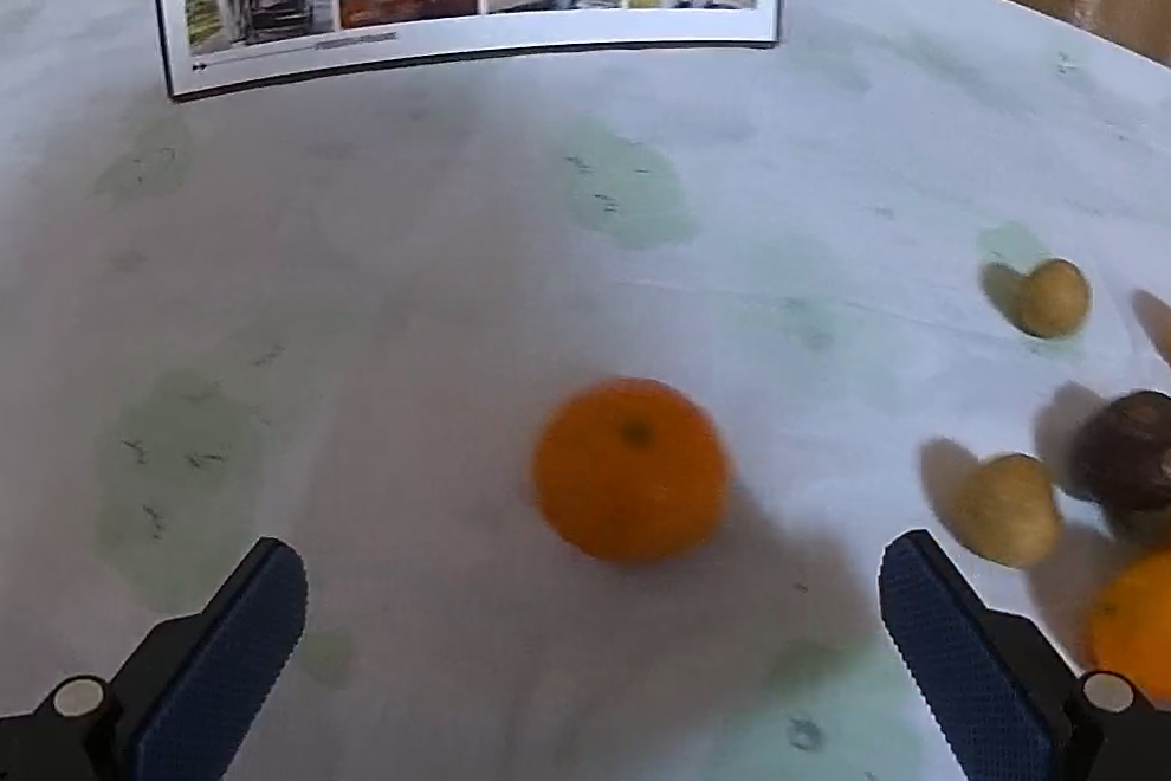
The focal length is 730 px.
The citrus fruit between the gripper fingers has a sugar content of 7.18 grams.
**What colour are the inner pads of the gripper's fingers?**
Dark blue

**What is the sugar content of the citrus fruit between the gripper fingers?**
Its sugar content is 7.18 grams.

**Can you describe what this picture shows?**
A gripper's two fingers are open over a pale, patterned cloth with an orange citrus fruit between them, more small round items to the right, and part of a sheet with pictures at the top.

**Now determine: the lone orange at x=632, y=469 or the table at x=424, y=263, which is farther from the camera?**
The table

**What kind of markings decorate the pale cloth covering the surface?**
Green blotches with small dark marks

